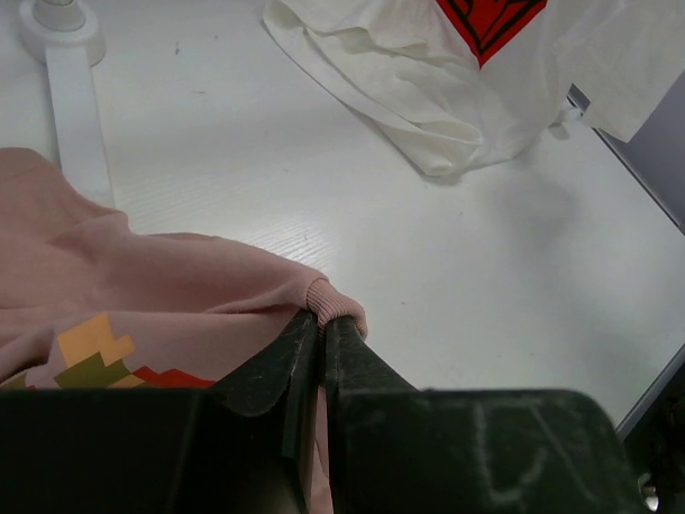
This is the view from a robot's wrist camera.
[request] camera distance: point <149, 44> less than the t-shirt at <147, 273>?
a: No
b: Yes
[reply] a
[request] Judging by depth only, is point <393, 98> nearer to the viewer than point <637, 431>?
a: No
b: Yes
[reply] a
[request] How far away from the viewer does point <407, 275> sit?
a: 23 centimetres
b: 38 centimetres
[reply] b
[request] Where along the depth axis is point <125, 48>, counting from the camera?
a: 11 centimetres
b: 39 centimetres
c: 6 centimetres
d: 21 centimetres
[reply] b
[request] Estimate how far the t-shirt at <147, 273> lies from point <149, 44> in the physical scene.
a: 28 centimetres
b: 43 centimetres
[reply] a
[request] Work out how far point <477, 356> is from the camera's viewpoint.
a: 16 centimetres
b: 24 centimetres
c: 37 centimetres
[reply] c
